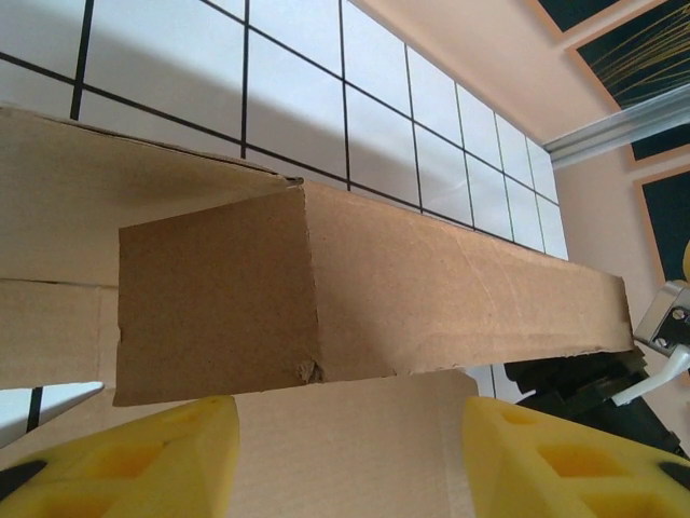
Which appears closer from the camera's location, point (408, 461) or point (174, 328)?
point (174, 328)

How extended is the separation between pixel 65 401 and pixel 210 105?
193 mm

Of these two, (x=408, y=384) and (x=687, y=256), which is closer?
(x=408, y=384)

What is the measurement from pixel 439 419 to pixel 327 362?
1.028 ft

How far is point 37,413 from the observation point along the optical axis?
0.184 meters

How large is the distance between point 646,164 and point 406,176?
51.7 cm

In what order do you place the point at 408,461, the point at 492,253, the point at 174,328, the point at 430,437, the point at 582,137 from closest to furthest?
the point at 174,328 → the point at 492,253 → the point at 408,461 → the point at 430,437 → the point at 582,137

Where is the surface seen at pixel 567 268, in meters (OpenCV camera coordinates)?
(0.109, 0.003, 0.205)

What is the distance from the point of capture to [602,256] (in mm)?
715

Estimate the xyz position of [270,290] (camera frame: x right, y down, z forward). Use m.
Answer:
(-0.017, 0.007, 0.098)

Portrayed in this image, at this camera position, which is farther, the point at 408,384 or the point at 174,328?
the point at 408,384

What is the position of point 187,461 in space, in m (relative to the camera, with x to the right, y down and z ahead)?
(-0.025, 0.032, 0.067)

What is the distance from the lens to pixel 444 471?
36.0cm

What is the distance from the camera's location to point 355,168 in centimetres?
36.8

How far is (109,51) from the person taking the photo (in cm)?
24.1

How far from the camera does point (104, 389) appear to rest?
0.203 metres

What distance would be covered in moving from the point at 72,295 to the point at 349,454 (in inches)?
7.93

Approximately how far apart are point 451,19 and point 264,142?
328 mm

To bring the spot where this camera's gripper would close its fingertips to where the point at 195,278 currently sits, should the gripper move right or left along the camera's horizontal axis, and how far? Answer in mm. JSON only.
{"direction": "left", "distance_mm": 37}

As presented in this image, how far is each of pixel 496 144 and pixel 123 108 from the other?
1.609 feet

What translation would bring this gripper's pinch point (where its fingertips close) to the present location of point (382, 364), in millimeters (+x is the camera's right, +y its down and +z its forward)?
(8, -9, 11)

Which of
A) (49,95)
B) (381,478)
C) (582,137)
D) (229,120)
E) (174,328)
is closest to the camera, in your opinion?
(174,328)

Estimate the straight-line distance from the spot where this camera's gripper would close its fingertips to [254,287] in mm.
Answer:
36

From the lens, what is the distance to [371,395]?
322 millimetres

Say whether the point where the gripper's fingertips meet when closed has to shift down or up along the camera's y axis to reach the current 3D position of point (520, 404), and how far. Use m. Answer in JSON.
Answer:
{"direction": "down", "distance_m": 0.062}

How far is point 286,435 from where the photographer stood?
264 mm

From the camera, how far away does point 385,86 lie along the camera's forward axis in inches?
16.85
